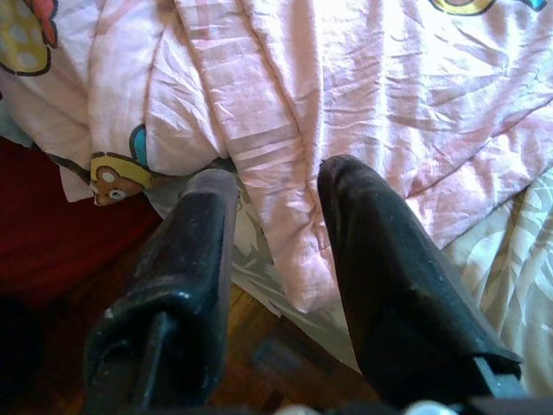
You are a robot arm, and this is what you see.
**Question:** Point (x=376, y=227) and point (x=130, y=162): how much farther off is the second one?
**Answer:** 8.6 inches.

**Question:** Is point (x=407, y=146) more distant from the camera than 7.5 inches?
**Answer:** Yes.

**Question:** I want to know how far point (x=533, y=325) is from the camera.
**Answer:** 10.0 inches.

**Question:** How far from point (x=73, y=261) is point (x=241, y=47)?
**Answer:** 26.3 inches.

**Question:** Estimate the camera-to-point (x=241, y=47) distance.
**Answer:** 10.8 inches.

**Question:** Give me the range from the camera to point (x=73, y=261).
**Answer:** 29.2 inches.

